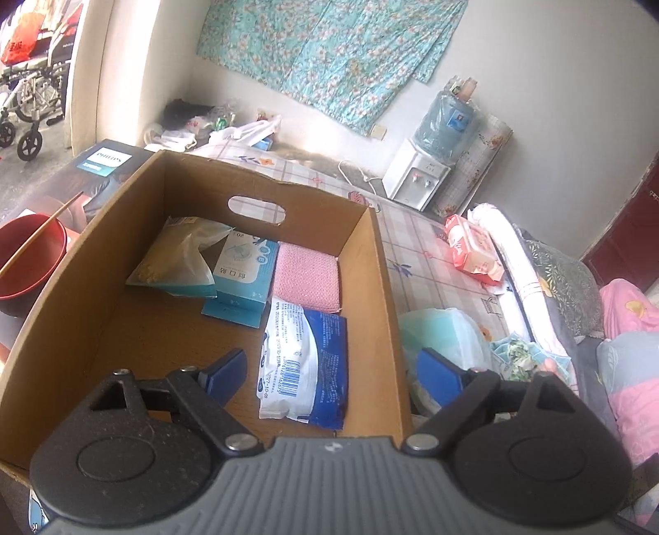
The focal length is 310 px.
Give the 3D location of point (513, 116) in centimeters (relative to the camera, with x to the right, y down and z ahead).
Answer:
(118.3, -108.0, 155.4)

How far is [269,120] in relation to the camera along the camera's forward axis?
5.041 ft

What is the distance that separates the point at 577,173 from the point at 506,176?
0.703 m

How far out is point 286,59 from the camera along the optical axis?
141.9 cm

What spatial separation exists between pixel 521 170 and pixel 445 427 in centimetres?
235.7

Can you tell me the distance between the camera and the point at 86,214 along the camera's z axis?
0.399m

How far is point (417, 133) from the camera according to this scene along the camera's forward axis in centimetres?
163.5

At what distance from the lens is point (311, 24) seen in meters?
1.272

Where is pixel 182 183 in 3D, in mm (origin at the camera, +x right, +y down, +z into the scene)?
(-197, -128, 354)

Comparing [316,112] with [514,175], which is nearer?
[316,112]

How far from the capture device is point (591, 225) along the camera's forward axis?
2080mm

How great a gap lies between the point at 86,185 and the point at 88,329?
40.3 cm

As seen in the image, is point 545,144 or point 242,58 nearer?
point 242,58

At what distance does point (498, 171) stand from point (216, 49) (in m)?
1.998

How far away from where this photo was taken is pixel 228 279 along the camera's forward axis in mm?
349

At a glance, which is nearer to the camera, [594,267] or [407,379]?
[407,379]

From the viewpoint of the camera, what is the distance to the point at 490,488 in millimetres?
41

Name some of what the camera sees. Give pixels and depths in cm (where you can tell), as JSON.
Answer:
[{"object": "light-blue carton", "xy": [243, 268], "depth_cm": 36.8}, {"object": "clear bag", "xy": [177, 255]}, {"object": "red bowl", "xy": [29, 255]}, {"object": "open cardboard box", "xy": [382, 288], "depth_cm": 29.5}]
